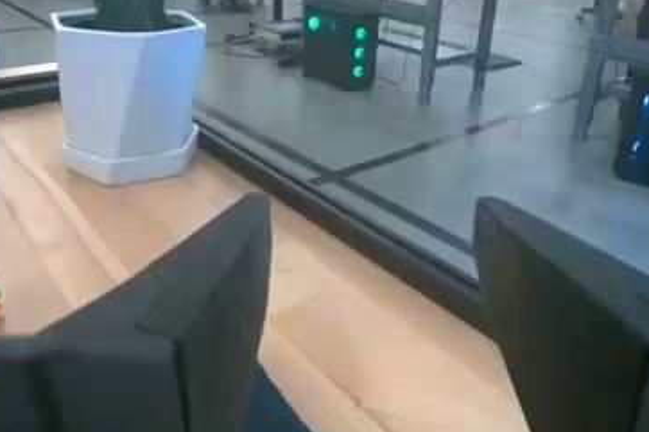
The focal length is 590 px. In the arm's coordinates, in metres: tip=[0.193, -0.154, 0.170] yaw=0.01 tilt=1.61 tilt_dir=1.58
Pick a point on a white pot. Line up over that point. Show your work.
White pot: pixel (129, 86)
Where the gripper would land: below the picture
Error right in the picture ≈ -0.171 m
Error up in the picture ≈ 0.396 m
Picture right, in the arm's axes = (cos(yaw), sin(yaw)) = (cos(0.01), sin(0.01)) = (1.000, 0.010)
Picture up, in the arm's axes = (-sin(yaw), cos(yaw)) = (-0.010, 1.000)
Move = error right × picture right + error up × picture up = -0.171 × (1.000, 0.010) + 0.396 × (-0.010, 1.000) = (-0.175, 0.394) m
Target = tip + move = (0.193, -0.154) + (-0.175, 0.394) = (0.018, 0.240) m
Distance to move = √((-0.175)² + 0.394²) = 0.431 m
Lined up already (within 0.02 m)? 0.431 ≥ 0.02, so no
